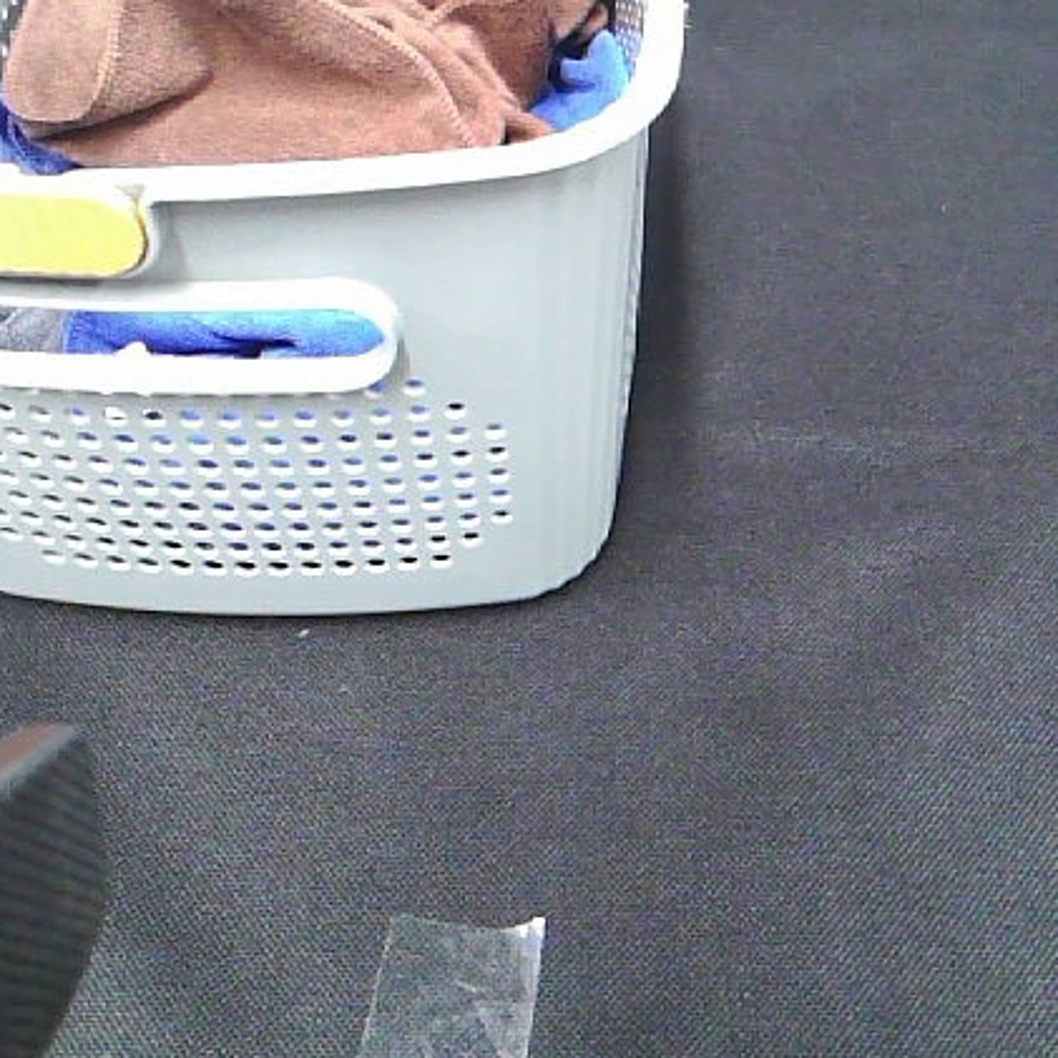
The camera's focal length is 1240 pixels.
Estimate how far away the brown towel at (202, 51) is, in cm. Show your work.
Actual size ≈ 21.4 cm
Edges: (13, 51), (549, 51)
Size in the image = 549 − 13 = 536 px
Depth = focal length × actual size / size in the image = 1240 × 21.4 / 536 = 49.5 cm
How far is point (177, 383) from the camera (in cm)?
32.4
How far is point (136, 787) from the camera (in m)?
0.39
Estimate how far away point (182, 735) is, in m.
0.40
